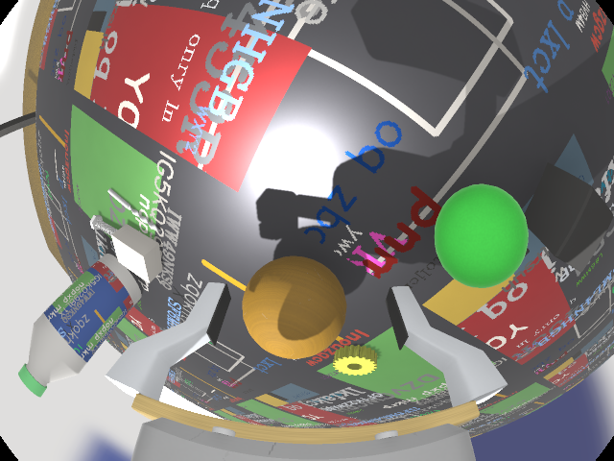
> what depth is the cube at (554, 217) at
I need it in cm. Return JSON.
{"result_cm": 5.6}
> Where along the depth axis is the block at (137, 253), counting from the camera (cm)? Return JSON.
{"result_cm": 12.8}
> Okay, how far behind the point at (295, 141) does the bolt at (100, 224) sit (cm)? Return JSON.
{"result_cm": 5.4}
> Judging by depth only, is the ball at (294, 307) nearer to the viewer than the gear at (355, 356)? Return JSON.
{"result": true}
